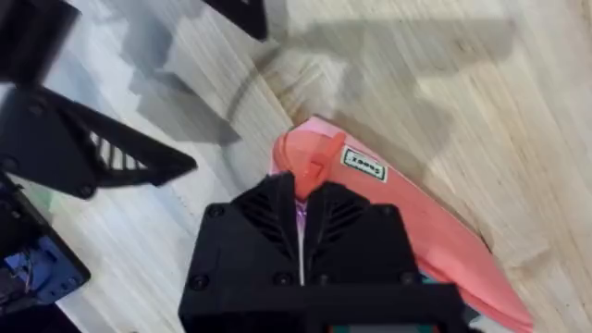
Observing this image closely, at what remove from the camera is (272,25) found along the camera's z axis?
0.910 ft

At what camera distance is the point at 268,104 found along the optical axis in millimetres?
297

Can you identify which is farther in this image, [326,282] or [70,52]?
[70,52]

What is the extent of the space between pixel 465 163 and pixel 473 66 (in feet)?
0.264

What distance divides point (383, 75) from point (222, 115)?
5.67 inches

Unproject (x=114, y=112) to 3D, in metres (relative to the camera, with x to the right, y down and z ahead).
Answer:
(-0.175, -0.046, 0.318)

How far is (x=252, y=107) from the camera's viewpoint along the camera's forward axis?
300 millimetres

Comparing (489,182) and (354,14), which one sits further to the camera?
(489,182)

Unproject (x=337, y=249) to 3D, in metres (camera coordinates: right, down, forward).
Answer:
(0.015, 0.037, 0.141)

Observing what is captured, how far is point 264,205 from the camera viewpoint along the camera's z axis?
173mm

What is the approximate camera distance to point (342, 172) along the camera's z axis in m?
0.217

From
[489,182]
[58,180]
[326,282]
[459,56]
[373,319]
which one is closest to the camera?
[373,319]

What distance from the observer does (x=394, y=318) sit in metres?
0.104

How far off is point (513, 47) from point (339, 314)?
255mm

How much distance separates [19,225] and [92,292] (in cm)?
10.6

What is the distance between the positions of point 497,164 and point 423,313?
0.749 ft

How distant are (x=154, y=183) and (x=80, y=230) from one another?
0.219 metres

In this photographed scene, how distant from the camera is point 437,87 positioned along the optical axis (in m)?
0.275

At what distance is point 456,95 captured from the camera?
0.902 ft

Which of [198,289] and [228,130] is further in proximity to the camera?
[228,130]

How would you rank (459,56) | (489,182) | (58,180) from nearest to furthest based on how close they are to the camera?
(58,180) < (459,56) < (489,182)

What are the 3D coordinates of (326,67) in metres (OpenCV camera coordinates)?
(0.022, -0.079, 0.281)

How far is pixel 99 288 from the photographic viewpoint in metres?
0.384
